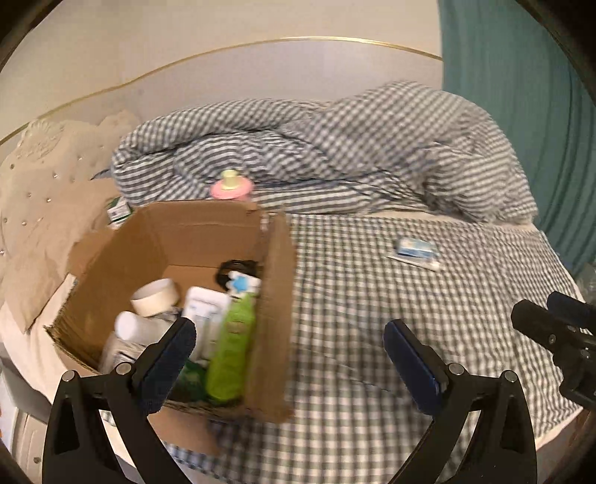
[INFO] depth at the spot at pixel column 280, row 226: 301 millimeters
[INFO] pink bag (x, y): Not visible
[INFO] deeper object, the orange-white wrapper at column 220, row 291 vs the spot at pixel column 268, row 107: Can't see any orange-white wrapper
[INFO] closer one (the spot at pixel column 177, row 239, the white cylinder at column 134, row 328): The white cylinder at column 134, row 328
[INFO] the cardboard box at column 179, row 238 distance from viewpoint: 384 millimeters
